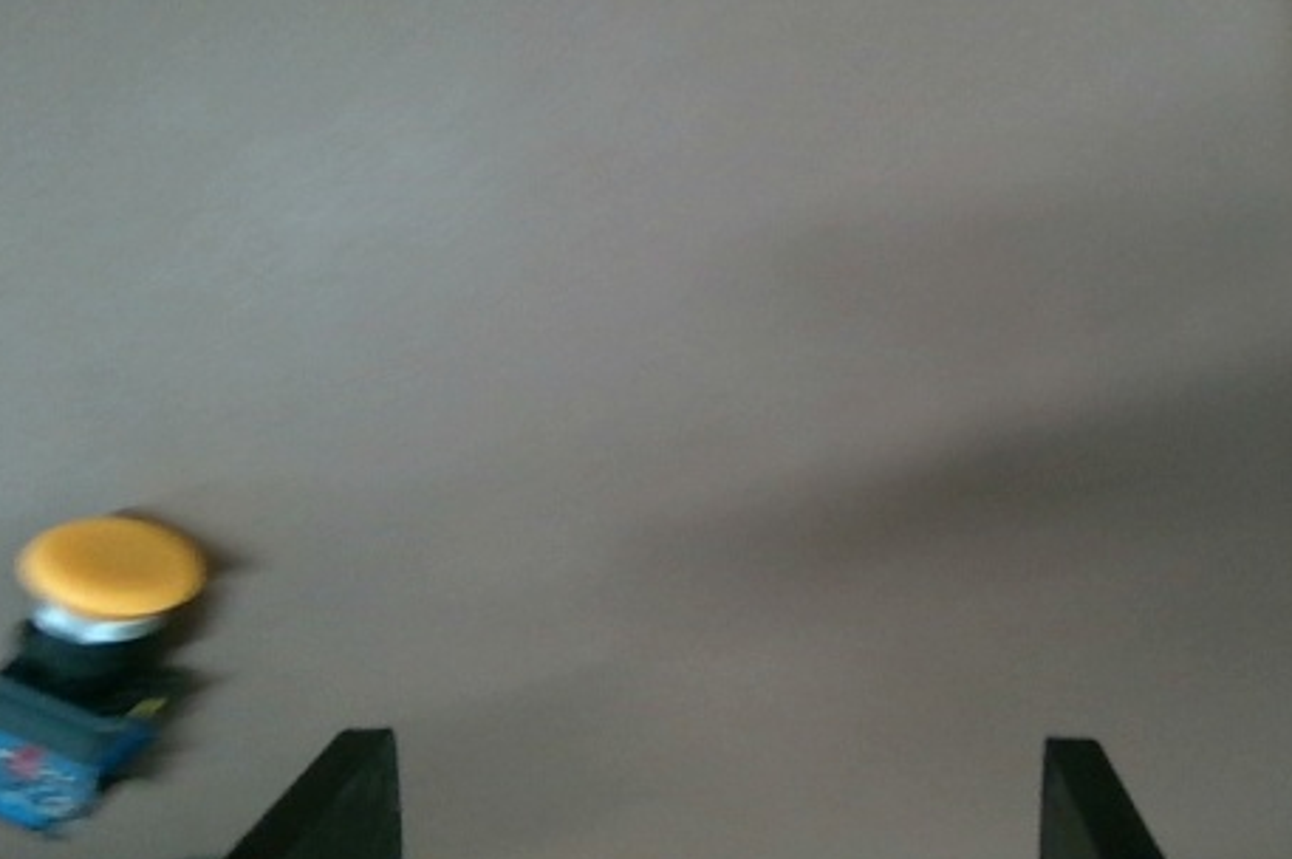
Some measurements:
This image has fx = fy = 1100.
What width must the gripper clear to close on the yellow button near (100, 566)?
26 mm.
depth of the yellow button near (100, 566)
276 mm.
